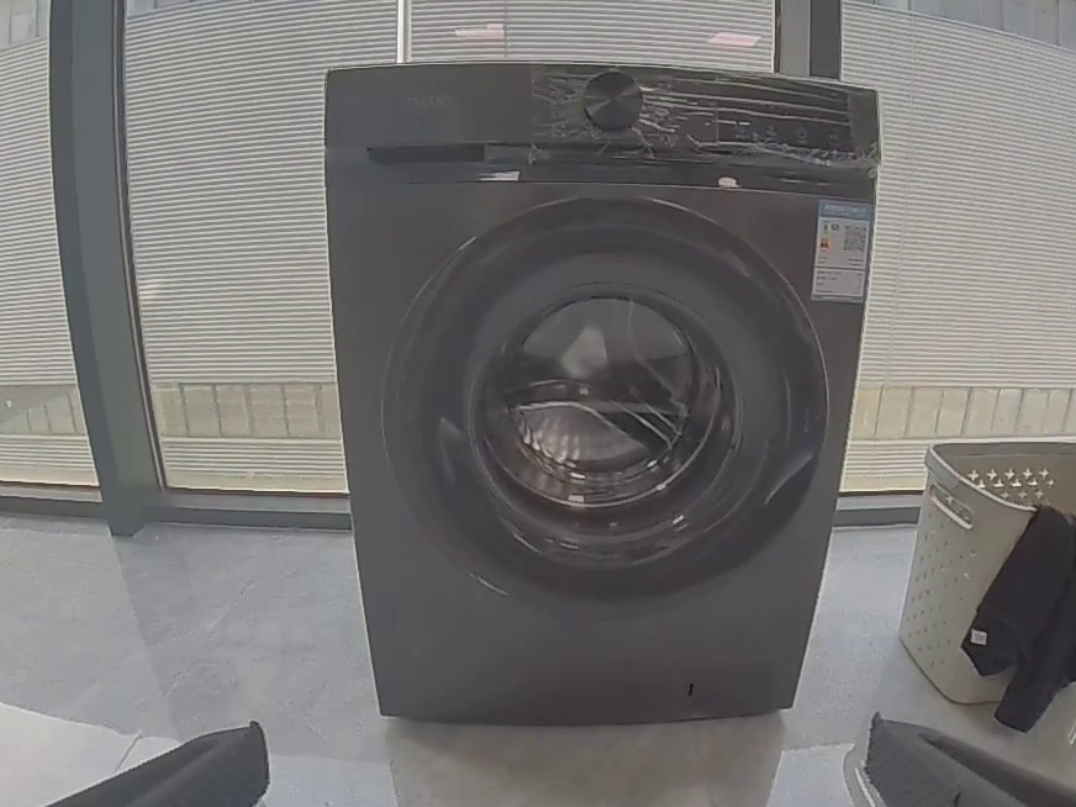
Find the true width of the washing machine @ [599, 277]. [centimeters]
Roughly 57.2 cm.
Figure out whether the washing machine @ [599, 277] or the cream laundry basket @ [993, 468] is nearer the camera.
The washing machine, by the look of it.
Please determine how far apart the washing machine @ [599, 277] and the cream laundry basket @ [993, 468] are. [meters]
I get 0.824 m.
